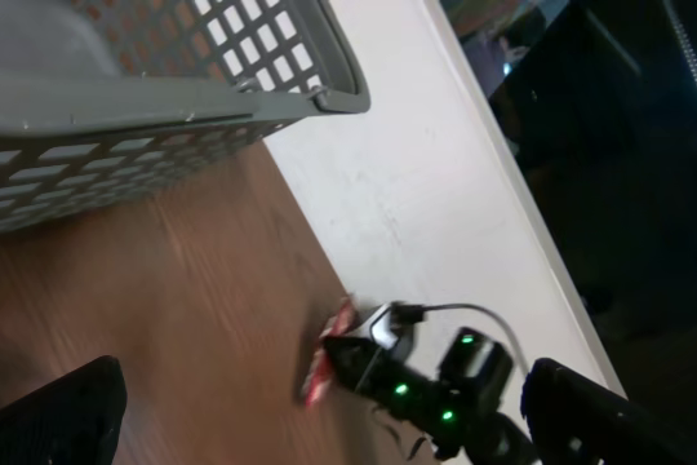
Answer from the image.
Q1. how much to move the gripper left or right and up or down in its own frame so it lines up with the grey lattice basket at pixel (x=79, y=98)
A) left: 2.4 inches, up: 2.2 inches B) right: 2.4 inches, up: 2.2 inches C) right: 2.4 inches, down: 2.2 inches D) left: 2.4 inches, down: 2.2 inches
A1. A) left: 2.4 inches, up: 2.2 inches

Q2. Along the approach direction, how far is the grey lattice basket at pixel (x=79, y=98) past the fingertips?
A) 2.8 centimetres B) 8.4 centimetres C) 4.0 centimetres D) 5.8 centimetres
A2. C) 4.0 centimetres

